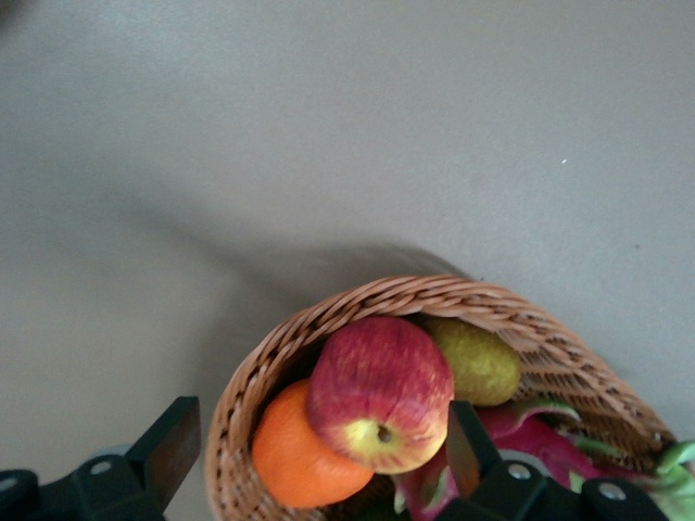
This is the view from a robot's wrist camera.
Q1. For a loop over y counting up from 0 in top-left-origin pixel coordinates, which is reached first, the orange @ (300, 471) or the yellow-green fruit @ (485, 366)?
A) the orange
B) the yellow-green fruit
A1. B

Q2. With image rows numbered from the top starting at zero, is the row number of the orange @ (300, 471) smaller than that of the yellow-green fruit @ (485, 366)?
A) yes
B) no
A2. B

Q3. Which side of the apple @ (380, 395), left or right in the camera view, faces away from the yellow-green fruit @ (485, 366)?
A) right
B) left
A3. B

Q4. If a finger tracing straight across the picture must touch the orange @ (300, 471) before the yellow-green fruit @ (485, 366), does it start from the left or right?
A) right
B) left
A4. B

